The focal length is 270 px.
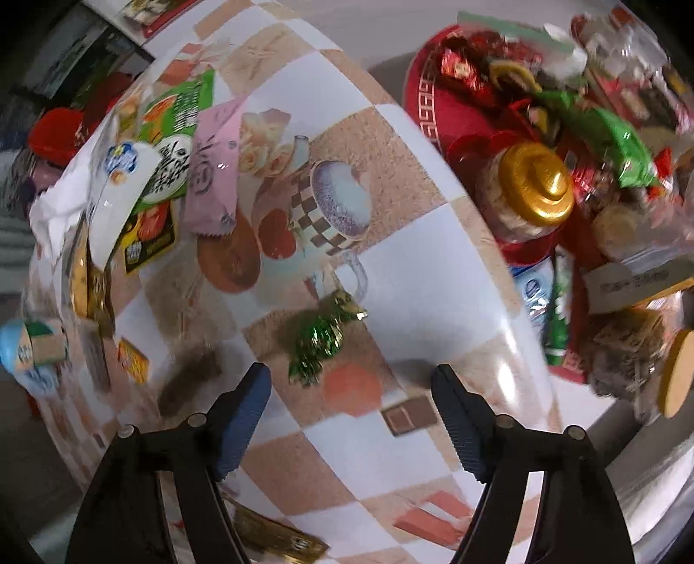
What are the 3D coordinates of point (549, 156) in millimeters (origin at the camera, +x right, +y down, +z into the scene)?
(188, -131, 171)

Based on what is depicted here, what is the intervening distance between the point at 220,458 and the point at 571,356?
38.9 cm

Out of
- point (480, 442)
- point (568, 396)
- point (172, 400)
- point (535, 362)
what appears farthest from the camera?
point (568, 396)

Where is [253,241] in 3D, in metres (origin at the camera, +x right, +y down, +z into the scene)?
(-0.051, -0.030, 0.135)

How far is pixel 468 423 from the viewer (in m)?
0.073

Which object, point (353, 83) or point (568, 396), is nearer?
point (353, 83)

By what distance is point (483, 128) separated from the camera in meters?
0.290

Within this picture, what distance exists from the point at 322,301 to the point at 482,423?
0.295 feet

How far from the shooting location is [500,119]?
264 millimetres

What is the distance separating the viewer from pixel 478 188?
0.883ft

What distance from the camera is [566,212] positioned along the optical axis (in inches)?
7.30

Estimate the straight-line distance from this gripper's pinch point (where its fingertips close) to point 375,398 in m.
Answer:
0.021

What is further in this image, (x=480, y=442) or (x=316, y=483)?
(x=316, y=483)

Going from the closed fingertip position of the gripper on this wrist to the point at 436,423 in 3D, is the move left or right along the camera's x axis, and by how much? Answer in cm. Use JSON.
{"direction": "right", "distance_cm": 4.7}

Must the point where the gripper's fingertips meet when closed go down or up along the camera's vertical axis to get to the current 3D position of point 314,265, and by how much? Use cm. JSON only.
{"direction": "up", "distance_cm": 5.2}

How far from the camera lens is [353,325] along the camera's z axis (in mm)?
128

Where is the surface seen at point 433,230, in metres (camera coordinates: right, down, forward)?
(0.040, -0.031, 0.117)

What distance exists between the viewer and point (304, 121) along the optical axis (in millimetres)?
122

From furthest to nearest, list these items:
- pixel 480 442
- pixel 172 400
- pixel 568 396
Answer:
pixel 568 396 → pixel 172 400 → pixel 480 442

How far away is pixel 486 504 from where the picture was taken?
42mm

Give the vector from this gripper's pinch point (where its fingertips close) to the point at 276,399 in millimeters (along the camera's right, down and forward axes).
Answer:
(-42, 22, 13)

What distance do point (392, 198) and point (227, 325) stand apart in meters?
0.112

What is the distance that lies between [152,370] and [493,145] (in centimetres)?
41.6

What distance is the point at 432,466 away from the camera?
13.2 centimetres

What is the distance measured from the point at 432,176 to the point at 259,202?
0.090 m

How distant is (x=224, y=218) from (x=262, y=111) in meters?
0.070

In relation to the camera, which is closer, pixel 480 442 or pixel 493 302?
pixel 480 442
